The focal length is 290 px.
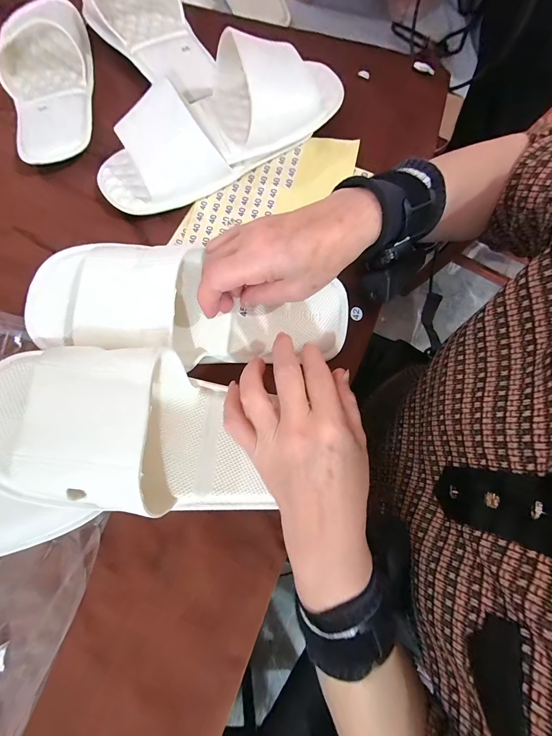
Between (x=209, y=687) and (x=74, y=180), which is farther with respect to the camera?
(x=74, y=180)

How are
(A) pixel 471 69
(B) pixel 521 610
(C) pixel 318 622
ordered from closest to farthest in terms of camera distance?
(B) pixel 521 610, (C) pixel 318 622, (A) pixel 471 69

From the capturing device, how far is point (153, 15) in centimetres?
36.1

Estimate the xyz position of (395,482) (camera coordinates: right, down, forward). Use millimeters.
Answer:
(110, 106, 269)

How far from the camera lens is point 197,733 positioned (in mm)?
226

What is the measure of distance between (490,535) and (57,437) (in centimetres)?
28.3

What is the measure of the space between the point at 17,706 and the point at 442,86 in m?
0.725

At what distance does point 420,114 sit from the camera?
1.105 ft

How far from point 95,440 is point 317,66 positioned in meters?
0.436

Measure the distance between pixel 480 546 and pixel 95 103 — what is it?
57.3 cm

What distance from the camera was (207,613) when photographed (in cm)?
23.9

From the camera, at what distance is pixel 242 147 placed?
11.80 inches

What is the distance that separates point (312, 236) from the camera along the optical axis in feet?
0.661

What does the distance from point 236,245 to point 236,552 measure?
248mm

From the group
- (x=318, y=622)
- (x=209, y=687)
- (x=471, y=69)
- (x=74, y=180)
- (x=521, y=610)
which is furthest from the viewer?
(x=471, y=69)

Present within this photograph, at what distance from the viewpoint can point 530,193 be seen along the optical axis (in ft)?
0.765

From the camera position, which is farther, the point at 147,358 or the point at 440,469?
the point at 440,469

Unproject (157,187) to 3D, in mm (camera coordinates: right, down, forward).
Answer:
(-120, -182, 294)

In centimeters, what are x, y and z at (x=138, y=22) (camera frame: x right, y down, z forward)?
(-16.8, -42.3, 35.7)

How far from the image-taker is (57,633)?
0.227 m

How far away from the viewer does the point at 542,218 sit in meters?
0.229

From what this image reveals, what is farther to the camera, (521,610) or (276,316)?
(276,316)

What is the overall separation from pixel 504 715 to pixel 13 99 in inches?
26.81
